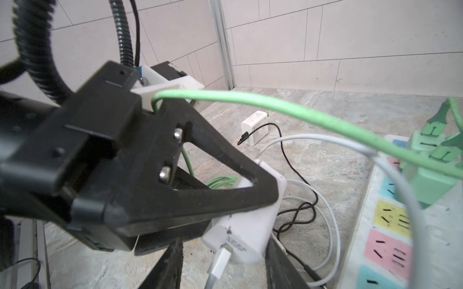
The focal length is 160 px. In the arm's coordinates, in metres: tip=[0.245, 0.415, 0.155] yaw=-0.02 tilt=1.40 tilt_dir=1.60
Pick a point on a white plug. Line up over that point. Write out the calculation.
White plug: at (241, 230)
Spot straight below the gripper: (221, 248)
Offset right in the image ≈ 0.015 m
Offset up in the image ≈ 0.000 m
Image right, in the arm's axes = (cos(yaw), sin(yaw)) = (cos(-0.02), sin(-0.02)) = (1.000, -0.020)
Image up, in the arm's axes = (-sin(yaw), cos(yaw)) = (0.020, 1.000)
Move = offset right × image right + offset up × image up = 0.015 × (1.000, -0.020) + 0.000 × (0.020, 1.000) = (0.015, 0.000) m
New position = tip + move = (0.245, 0.415) + (0.015, 0.000) = (0.260, 0.415) m
Distance to move = √(0.015² + 0.000²) = 0.015 m
Already lined up (within 0.02 m)? 0.015 < 0.02, so yes
